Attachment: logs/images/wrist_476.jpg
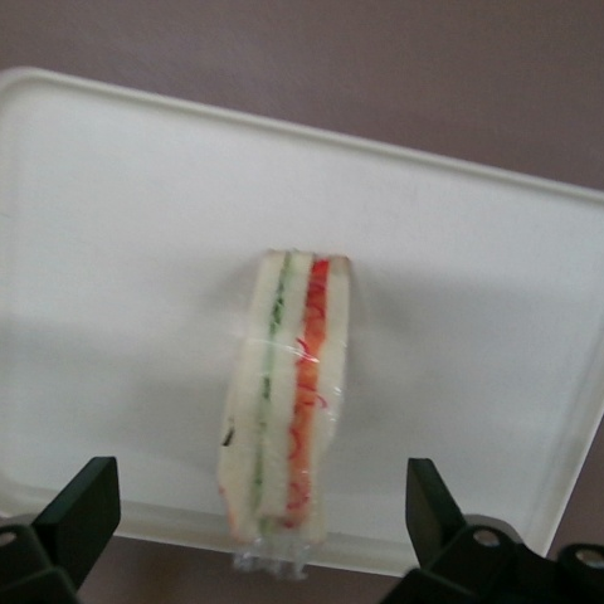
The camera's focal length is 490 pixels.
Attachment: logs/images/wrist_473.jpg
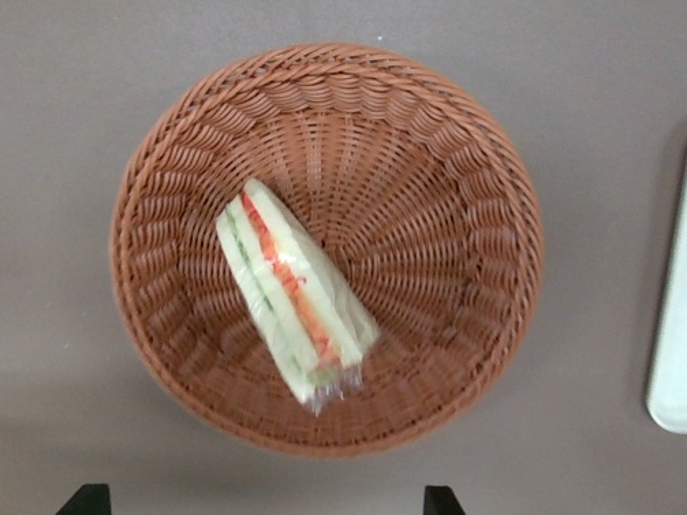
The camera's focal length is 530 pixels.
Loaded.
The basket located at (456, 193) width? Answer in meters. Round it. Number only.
0.28
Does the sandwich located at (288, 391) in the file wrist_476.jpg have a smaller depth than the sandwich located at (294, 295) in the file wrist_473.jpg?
Yep.
